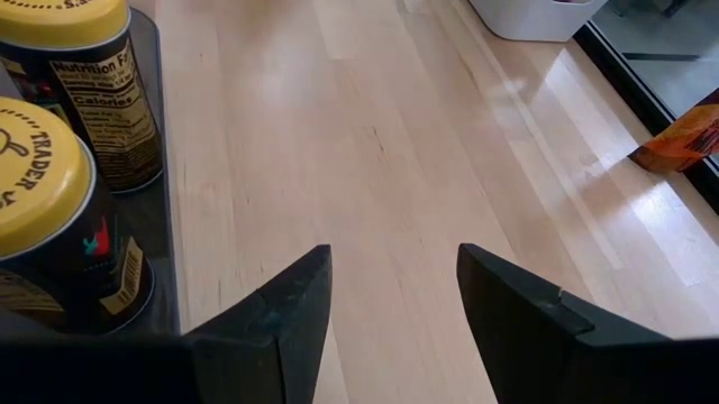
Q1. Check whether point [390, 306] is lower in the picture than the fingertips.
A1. yes

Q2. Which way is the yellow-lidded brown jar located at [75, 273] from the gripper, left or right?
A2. left

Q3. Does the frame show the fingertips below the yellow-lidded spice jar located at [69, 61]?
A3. yes

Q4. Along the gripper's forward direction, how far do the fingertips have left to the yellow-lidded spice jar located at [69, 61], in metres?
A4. approximately 0.054m

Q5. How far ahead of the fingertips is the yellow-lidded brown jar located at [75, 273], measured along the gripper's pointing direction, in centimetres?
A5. approximately 0.6cm

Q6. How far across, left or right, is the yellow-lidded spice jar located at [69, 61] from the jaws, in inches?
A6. left 4.8in

